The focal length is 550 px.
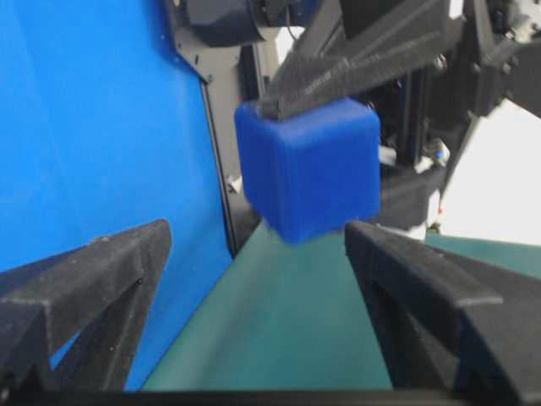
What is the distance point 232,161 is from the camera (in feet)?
2.476

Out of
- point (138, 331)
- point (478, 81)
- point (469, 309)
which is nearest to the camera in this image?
point (469, 309)

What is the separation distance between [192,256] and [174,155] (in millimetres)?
134

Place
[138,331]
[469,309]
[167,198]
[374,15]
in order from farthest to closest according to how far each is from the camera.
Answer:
1. [167,198]
2. [374,15]
3. [138,331]
4. [469,309]

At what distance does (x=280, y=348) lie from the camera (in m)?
0.652

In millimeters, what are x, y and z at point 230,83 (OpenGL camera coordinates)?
(-49, 167, -729)

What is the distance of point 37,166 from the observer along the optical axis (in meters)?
0.438

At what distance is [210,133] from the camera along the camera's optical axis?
68.8cm

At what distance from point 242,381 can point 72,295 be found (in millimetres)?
549

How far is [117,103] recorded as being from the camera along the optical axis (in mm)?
520

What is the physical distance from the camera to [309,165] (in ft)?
0.591

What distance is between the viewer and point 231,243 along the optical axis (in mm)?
767

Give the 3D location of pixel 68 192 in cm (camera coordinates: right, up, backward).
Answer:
(-17.1, 1.5, -47.3)

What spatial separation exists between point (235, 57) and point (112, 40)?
8.64 inches

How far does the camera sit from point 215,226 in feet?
2.388

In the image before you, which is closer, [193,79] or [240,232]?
[193,79]

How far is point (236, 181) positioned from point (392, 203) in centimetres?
53.4

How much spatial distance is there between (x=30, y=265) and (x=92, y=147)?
408 mm

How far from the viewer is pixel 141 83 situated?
1.810 feet

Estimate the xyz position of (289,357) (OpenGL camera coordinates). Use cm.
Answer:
(2.6, -17.2, -64.1)

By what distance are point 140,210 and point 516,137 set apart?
72.86 inches

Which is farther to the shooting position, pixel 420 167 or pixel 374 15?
pixel 420 167

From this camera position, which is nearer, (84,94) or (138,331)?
(138,331)
